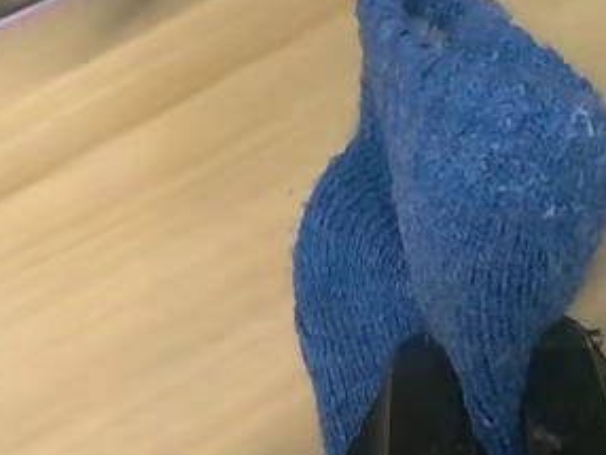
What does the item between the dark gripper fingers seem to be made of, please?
Soft knitted fabric
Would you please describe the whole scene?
A fuzzy blue ribbed piece of fabric, which looks like a sock, is on the right side of the view above a light wood-grain surface. Dark gripper fingers are at the bottom edge, around the narrow part of the fabric. Part of another object with a pale edge shows in the top left corner.
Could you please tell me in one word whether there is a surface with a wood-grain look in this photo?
Yes
Can you tell if the surface at (397, 53) is more than 0.2 metres away from the camera? (yes/no)
No.
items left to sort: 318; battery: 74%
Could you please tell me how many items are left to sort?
318 items
